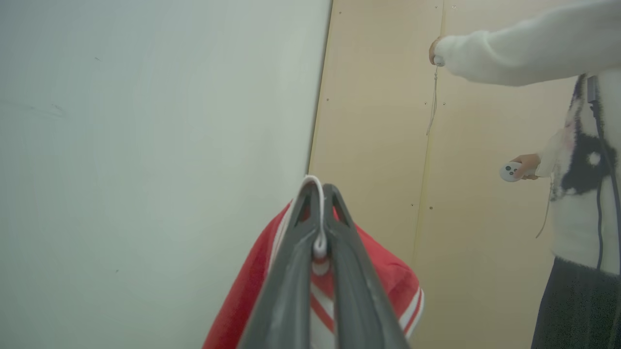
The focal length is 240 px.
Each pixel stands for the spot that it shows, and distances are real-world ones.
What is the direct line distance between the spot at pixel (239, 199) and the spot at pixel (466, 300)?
I'd say 87.2 cm.

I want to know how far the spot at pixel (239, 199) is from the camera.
I'd say 84.2 cm.

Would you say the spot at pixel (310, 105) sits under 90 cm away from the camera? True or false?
false

